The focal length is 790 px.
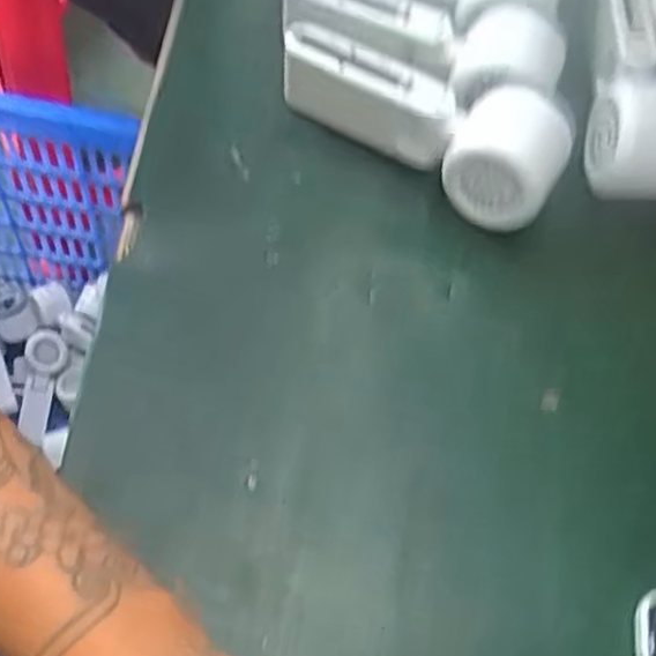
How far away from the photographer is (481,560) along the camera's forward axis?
38.6cm

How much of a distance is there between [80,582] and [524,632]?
8.54 inches

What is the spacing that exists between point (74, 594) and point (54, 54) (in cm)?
90.6

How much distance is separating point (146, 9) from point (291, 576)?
1.993 feet

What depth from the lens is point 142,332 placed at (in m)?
0.42

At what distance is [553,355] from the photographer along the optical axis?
42.7cm

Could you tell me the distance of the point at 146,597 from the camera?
0.27 metres

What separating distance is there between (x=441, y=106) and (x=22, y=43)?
754mm

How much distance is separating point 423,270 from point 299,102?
128 mm

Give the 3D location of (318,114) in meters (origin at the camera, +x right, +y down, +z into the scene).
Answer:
(-0.007, -0.118, 0.490)

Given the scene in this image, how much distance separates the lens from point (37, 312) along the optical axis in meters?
1.13

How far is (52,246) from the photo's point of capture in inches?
44.33

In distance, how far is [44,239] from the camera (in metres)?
1.12

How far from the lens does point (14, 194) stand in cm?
103.6

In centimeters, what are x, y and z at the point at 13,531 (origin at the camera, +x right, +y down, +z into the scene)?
(-11.4, 7.4, 27.0)

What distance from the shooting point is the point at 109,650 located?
248mm

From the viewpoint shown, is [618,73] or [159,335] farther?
[618,73]

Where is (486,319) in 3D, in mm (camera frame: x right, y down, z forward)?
(85, -1, 443)

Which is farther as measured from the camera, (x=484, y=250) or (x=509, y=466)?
(x=484, y=250)

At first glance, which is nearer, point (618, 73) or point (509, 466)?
point (509, 466)

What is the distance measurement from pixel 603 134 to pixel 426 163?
0.319ft
